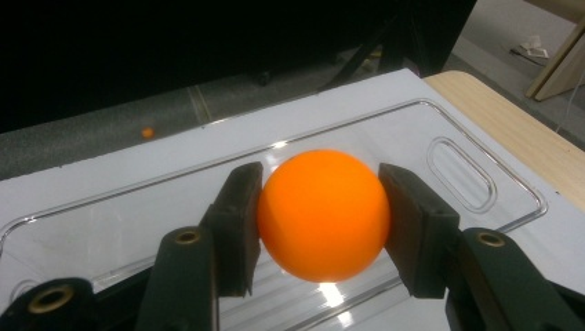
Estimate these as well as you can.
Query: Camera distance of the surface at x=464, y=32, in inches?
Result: 72.5
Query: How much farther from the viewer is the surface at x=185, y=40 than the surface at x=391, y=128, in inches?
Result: 33.4
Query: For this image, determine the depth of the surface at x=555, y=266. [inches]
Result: 8.2
